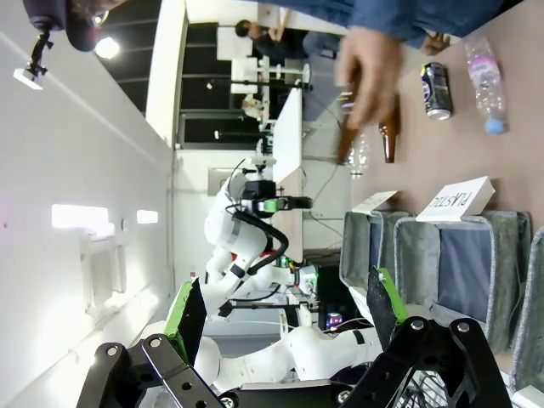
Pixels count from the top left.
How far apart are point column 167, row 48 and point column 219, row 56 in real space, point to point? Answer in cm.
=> about 109.2 centimetres
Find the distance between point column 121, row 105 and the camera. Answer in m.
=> about 3.128 metres
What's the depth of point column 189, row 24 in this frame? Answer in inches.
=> about 222.0 inches
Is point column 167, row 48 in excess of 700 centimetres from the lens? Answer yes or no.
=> no
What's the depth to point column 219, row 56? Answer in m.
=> about 5.445 metres
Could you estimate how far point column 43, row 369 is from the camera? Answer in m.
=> about 1.431 metres
